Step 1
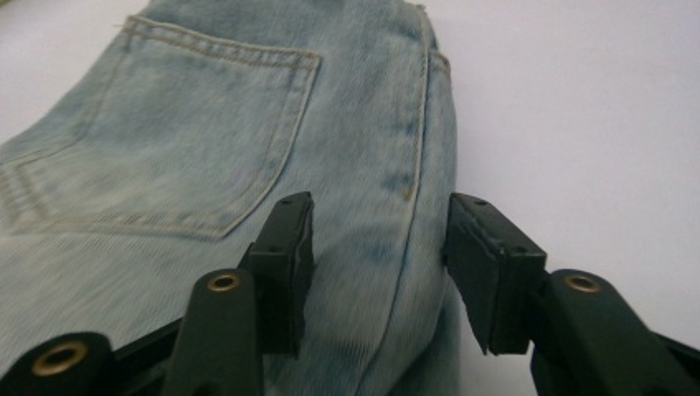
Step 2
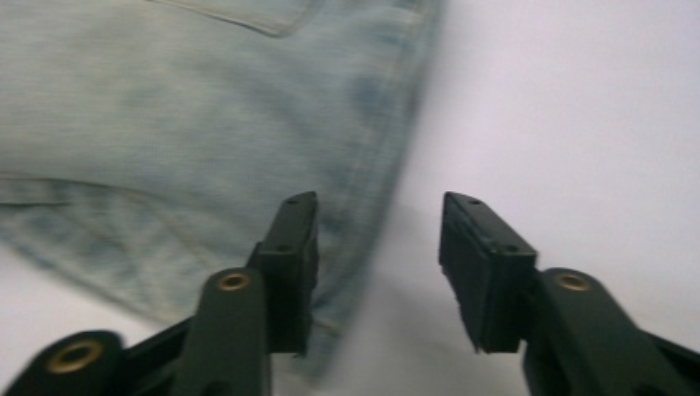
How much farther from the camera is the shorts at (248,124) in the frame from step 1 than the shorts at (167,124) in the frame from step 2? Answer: 3.6cm
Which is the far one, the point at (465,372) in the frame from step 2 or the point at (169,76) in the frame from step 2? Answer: The point at (169,76) in the frame from step 2
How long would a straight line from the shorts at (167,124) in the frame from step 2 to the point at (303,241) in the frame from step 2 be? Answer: 11.9cm
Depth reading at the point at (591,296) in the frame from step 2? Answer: 6.3cm
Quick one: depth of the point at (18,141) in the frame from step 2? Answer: 15.4cm
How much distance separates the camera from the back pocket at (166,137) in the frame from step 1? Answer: 19.6cm
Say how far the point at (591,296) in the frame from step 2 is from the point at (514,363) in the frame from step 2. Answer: 6.0cm
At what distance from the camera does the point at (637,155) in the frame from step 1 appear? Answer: 16.9cm
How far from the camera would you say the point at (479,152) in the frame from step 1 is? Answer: 17.6cm
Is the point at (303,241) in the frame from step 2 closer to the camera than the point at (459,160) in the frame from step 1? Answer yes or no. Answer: Yes
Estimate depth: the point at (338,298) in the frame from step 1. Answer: 11.2cm
